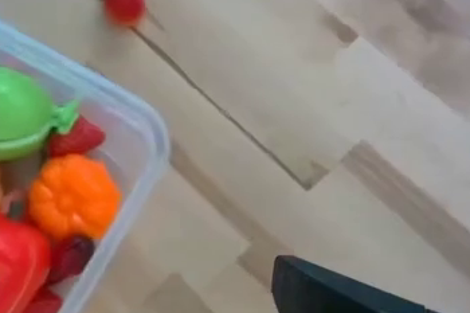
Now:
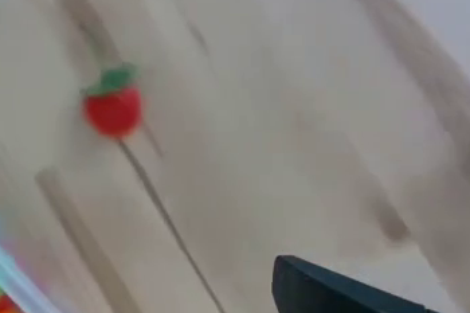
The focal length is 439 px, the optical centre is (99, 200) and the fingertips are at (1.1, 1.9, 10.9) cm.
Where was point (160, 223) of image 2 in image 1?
[181, 81]
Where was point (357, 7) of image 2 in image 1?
out of view
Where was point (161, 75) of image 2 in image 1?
out of view
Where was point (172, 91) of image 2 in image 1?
out of view
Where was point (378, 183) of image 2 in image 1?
[321, 4]
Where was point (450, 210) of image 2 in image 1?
[378, 8]
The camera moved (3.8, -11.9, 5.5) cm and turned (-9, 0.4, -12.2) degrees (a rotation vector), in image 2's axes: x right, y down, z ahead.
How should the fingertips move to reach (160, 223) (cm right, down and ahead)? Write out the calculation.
Match in image 1: (181, 81)
Lens distortion: small
With the camera's turn undone = (181, 81) rotated by (9, -0.4, 12.2) degrees = (214, 25)
Shift in y = 25 − 223 = -198 px
Pixels from centre = 25 − 200 = -175 px
Depth = (focal length × move down − pixels from centre × move ahead) ÷ shift = (439 × (-11.9) − (-175) × 5.5) ÷ (-198) = (-5224.1 − (-962.5)) ÷ (-198) = -4261.6 ÷ (-198) = 21.5 cm
Right of the camera = (x − centre x) × depth ÷ focal length = (160 − 99) × 21.5 ÷ 439 = 3.0 cm
Down from the camera = (y − centre y) × depth ÷ focal length = (223 − 200) × 21.5 ÷ 439 = 1.1 cm
From the fingertips = (right, down, depth) − fingertips = (3.0, 1.1, 21.5) − (1.1, 1.9, 10.9) = (1.9, -0.8, 10.6) cm
Would the fingertips close on that exact spot? no
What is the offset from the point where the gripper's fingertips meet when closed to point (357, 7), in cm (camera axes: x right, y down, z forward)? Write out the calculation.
Match in image 1: out of view, so can't triangulate
Depth ≈ 18.7 cm
Right of the camera ≈ 11.2 cm
Down from the camera ≈ -8.3 cm
From the fingertips = (right, down, depth) − fingertips = (11.2, -8.3, 18.7) − (1.1, 1.9, 10.9) = (10.1, -10.2, 7.8) cm
Would the fingertips close on that exact spot? no
